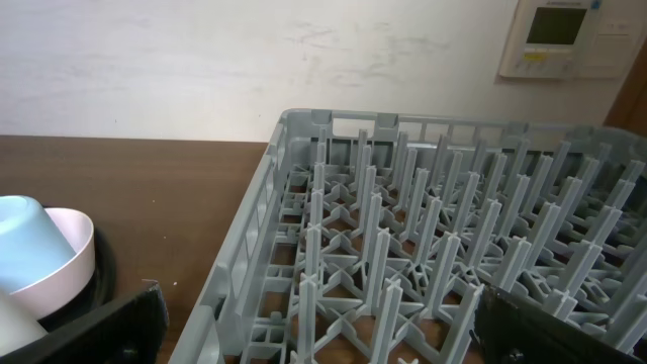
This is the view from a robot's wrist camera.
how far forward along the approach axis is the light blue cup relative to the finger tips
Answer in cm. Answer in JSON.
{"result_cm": 14.0}

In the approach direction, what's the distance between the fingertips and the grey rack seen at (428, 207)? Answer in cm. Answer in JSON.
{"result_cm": 19.0}

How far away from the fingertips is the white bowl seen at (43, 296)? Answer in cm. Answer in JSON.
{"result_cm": 28.3}

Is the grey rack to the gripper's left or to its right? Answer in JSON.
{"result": "right"}

